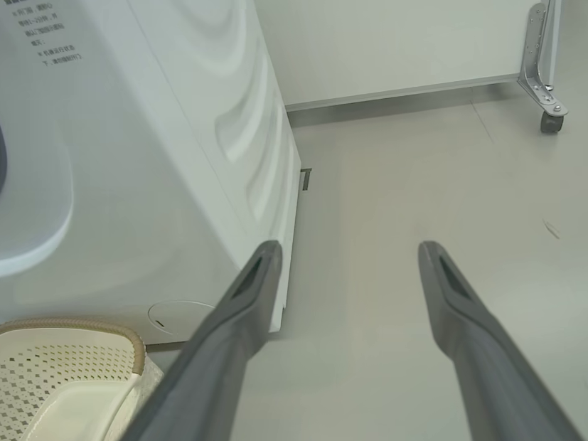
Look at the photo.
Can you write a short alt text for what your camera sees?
Two gripper fingers reach over a pale floor next to a large white appliance.
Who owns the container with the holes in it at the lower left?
I can't tell who owns it from this photo.
What is the depth value of the castor seen at column 549, row 119 in inches?
26.9
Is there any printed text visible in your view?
Yes, there is some dark printed text at the upper left.
